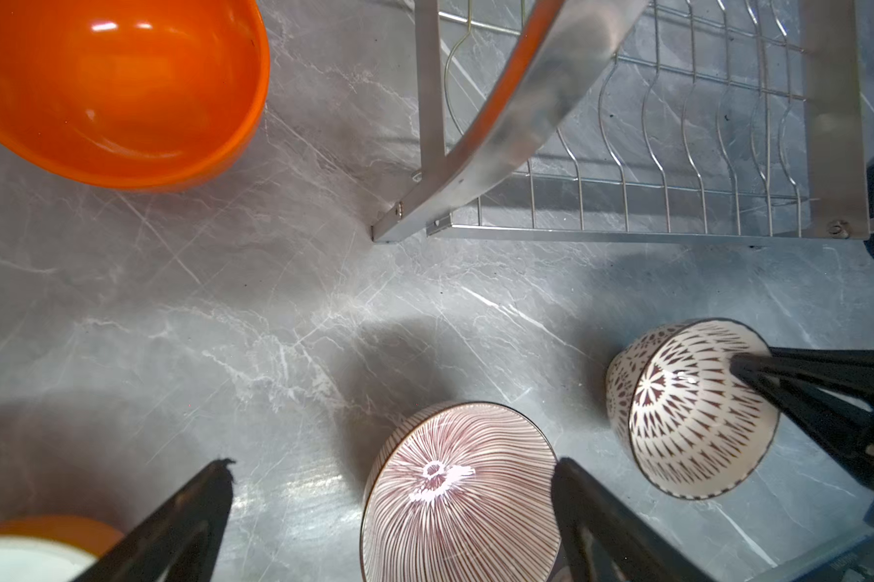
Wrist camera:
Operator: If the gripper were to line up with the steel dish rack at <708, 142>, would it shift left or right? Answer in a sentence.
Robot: In this image, the steel dish rack sits on the gripper's right.
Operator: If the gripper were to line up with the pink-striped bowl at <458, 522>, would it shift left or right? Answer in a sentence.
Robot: In this image, the pink-striped bowl at <458, 522> sits on the gripper's right.
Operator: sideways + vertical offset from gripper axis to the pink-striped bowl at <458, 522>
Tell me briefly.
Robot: Shift 4.0 cm right and 12.6 cm down.
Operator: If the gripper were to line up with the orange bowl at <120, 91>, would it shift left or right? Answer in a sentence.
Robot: In this image, the orange bowl at <120, 91> sits on the gripper's left.
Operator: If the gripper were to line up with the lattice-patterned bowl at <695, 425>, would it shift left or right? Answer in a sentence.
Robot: In this image, the lattice-patterned bowl at <695, 425> sits on the gripper's right.
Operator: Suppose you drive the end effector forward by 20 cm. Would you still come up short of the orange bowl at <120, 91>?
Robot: No
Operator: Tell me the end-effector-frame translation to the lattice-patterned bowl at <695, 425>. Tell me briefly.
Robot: Go 22.4 cm right, 10.8 cm down and 11.4 cm forward.
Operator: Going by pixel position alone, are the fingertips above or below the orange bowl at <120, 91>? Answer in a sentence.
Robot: In the photo, the fingertips are below the orange bowl at <120, 91>.
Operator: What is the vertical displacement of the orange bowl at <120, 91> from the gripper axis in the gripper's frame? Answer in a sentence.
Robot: In the wrist camera image, the vertical offset of the orange bowl at <120, 91> from the gripper's pointing line is 9.6 cm up.
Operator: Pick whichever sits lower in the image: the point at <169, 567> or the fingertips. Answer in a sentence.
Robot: In the image, the point at <169, 567> appears lower than the fingertips.
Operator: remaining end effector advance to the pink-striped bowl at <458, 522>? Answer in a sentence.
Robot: The forward distance from the fingertips along the tool axis to the pink-striped bowl at <458, 522> is 6.0 cm.
